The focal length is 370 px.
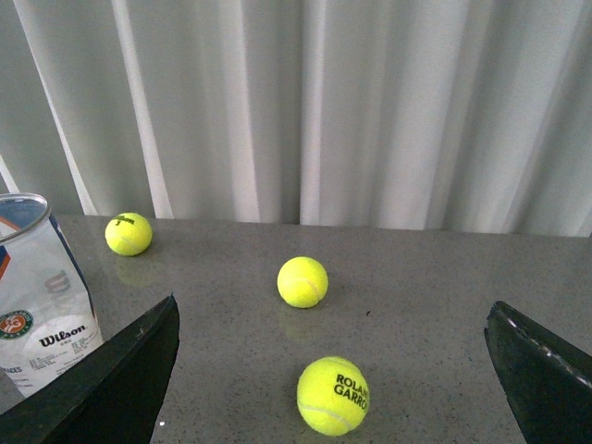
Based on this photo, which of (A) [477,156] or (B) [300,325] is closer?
(B) [300,325]

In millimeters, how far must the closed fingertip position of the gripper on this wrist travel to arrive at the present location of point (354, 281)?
458

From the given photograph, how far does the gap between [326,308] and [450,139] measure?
1.173 ft

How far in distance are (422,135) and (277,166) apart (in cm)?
24.8

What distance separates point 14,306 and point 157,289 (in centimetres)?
29.0

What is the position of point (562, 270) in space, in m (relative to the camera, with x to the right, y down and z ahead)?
(0.422, 0.070, 0.579)

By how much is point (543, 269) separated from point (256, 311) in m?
0.457

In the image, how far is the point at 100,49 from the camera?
22.82 inches

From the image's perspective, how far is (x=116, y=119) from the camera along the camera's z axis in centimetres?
64.6

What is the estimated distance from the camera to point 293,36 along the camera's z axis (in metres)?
0.554

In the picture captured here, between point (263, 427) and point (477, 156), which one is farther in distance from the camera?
point (477, 156)

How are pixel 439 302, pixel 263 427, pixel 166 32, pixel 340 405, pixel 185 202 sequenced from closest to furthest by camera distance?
pixel 340 405 < pixel 263 427 < pixel 439 302 < pixel 166 32 < pixel 185 202

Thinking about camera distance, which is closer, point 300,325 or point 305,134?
point 300,325

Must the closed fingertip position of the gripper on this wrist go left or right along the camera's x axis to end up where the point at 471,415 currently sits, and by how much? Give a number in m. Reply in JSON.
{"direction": "right", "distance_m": 0.167}

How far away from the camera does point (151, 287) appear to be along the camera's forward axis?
53.4 cm

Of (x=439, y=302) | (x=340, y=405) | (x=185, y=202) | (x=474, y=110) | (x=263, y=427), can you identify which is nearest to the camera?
(x=340, y=405)

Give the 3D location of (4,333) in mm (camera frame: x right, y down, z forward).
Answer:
(-201, 74, 250)

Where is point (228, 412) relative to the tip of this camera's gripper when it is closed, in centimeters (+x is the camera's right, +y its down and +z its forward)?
(-7.6, 16.4, 26.7)

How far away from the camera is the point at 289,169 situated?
67.0 cm

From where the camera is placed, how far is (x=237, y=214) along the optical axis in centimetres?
71.4

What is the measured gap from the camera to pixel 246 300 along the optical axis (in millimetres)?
510

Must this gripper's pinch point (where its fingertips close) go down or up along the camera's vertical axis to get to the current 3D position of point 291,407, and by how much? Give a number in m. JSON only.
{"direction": "down", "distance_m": 0.162}

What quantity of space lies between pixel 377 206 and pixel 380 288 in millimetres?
202

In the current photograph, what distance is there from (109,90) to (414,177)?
0.540 m

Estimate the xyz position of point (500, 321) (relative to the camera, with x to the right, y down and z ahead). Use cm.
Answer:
(5.2, 2.4, 9.4)

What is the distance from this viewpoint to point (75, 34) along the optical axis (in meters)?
0.557

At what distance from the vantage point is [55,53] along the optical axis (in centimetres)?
55.2
